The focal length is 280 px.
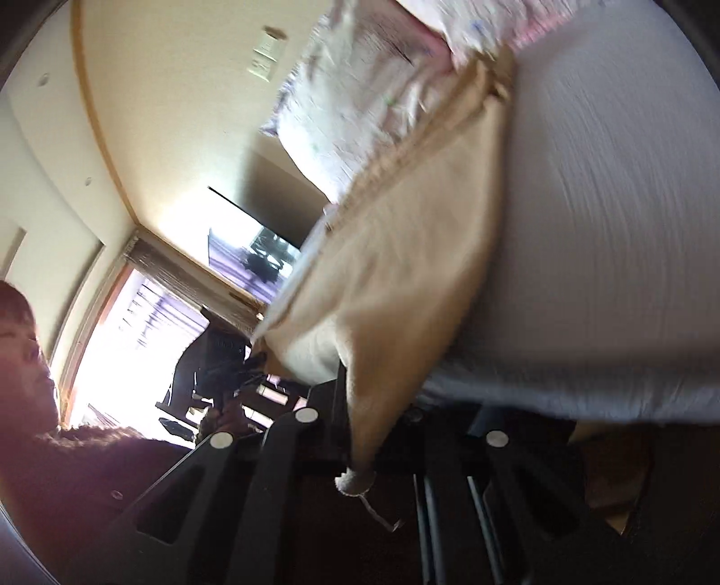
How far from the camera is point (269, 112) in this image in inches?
29.42

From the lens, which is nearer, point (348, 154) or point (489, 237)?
point (489, 237)

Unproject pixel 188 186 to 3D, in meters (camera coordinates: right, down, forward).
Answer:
(-1.055, -0.672, 1.395)

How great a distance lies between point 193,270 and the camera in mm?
3305

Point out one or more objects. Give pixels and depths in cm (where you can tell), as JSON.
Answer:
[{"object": "window", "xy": [135, 343]}, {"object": "garment", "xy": [404, 251], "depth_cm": 18.4}]

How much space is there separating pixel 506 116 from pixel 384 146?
0.386m

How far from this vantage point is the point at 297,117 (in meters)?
0.574

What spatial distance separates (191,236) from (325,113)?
2277 mm

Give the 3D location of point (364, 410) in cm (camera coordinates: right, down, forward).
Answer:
(0.2, 3.7, 8.3)

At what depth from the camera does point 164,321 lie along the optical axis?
131.95 inches

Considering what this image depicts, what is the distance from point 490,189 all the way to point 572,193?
5.0 centimetres

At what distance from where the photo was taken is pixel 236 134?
0.885 metres

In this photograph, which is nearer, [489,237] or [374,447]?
[374,447]

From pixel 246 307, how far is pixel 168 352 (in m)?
1.464

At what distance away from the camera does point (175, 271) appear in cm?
323.5

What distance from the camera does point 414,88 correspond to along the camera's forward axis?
0.387m

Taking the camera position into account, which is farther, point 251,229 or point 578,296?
point 251,229

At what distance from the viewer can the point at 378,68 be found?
38.4 centimetres
